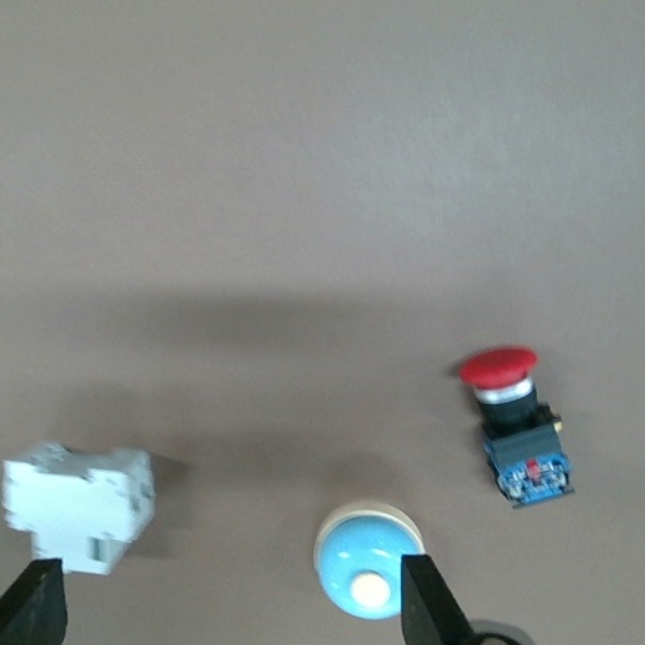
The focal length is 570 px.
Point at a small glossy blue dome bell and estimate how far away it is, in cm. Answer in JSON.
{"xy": [363, 540], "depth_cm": 31.5}
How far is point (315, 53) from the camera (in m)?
0.294
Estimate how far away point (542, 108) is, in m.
0.283
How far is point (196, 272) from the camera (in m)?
0.327
